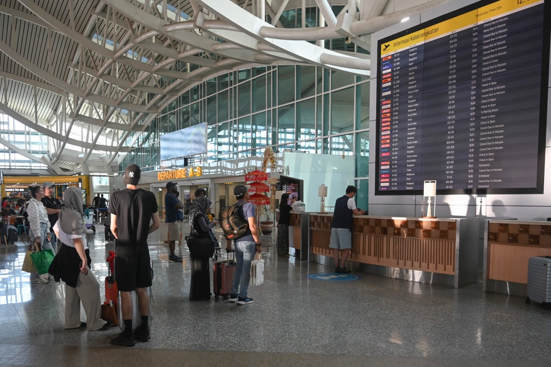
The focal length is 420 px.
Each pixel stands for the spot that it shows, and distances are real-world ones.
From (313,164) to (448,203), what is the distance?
9.46 meters

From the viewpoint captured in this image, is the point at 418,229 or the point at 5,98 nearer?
the point at 418,229

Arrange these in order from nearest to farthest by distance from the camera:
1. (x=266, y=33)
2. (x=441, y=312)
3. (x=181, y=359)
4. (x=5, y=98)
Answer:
(x=181, y=359) → (x=441, y=312) → (x=266, y=33) → (x=5, y=98)

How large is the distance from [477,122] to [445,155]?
76 cm

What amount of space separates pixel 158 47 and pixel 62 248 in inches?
635

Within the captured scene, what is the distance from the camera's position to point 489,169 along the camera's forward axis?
6.60 meters

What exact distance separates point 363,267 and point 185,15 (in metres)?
18.6

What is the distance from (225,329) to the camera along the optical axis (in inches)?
172

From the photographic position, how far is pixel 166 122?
31141mm

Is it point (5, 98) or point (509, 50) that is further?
point (5, 98)

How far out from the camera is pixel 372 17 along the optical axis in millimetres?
9125

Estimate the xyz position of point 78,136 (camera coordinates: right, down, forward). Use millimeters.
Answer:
(-21528, -5150, 45594)

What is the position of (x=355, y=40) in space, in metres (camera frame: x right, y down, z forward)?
(2.09, -3.75, 10.92)

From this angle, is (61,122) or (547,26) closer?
(547,26)

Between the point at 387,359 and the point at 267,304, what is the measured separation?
7.06 ft

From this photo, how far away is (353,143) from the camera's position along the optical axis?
53.5ft

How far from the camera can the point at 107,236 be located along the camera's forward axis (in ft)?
37.9

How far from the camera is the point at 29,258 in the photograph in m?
6.18

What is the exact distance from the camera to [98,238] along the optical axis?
14.9m

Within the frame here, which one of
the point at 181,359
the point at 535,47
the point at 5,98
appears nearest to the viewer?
the point at 181,359

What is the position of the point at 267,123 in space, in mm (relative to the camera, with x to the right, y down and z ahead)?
(-426, -3006, 20906)

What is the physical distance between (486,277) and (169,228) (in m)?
6.57

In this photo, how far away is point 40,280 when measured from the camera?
6.98 m
